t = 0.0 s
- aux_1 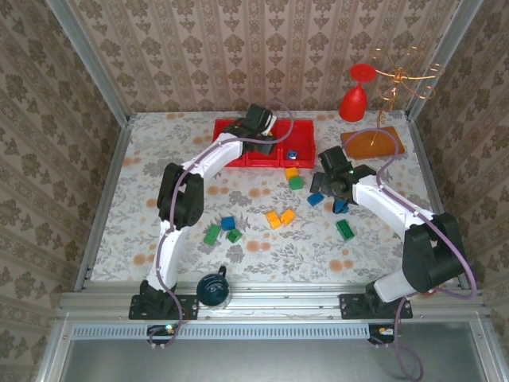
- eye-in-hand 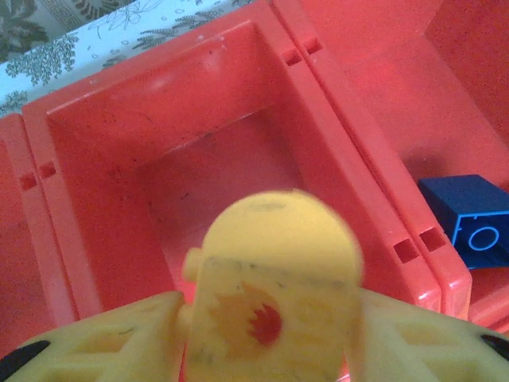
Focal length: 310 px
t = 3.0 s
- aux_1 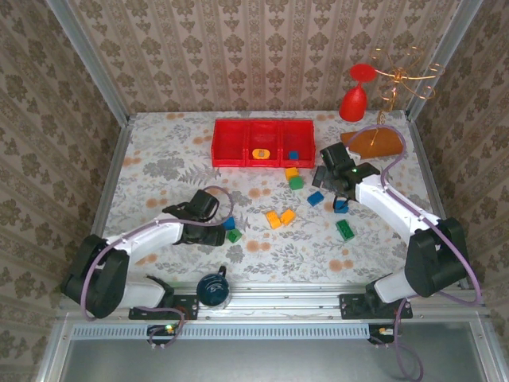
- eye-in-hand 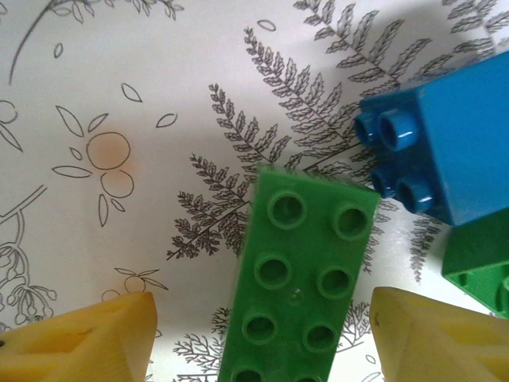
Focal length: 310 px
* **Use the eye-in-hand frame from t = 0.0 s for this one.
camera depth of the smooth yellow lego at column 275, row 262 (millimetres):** 77
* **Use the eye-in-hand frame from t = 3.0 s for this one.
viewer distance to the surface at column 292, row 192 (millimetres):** 75
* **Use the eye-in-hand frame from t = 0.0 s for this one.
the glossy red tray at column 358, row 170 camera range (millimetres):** 116
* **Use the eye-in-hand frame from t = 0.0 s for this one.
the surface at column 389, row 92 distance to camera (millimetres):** 204
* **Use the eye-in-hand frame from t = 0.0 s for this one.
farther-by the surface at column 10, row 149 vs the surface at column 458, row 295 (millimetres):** 25
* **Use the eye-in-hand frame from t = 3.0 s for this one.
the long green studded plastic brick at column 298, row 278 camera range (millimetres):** 81
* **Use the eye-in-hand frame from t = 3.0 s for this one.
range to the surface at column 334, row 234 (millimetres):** 78
